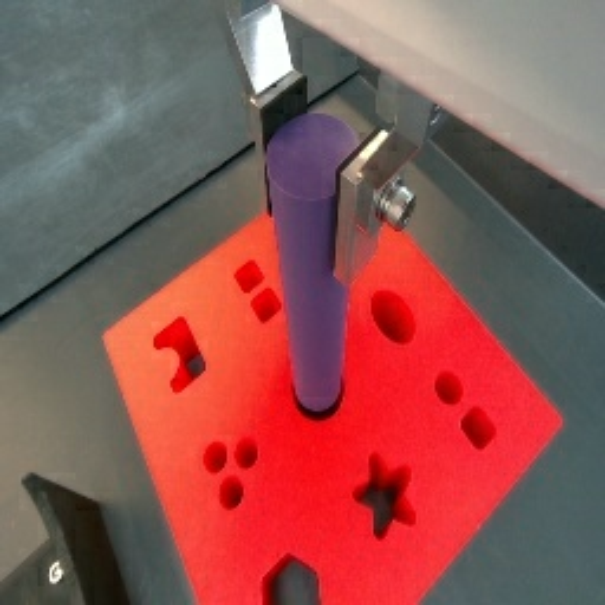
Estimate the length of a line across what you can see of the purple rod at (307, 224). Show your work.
Physical size ≈ 13.8 cm
Edges: (296, 394), (315, 114)
Size in pixels = √((315 - 296)² + (394 - 114)²) = 281 px
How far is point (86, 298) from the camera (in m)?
0.347
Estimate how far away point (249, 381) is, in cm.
25.6
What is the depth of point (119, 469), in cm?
28.4
